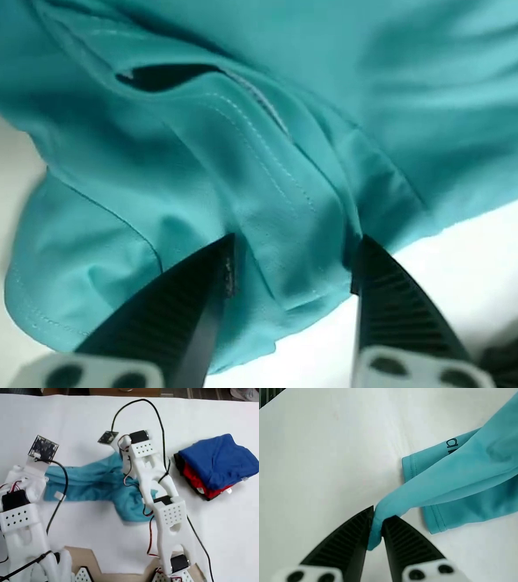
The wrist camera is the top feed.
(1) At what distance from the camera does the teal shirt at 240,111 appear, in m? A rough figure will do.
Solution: 0.13 m from the camera.
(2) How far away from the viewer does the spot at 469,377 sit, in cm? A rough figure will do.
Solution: 7 cm from the camera.
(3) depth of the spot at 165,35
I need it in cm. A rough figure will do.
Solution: Approximately 12 cm.
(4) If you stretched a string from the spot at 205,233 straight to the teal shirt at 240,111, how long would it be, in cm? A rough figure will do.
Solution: Straight line: 5 cm.
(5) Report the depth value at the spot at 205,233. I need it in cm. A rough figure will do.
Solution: The spot at 205,233 sits about 15 cm away.
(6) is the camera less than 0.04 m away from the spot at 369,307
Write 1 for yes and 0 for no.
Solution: 0
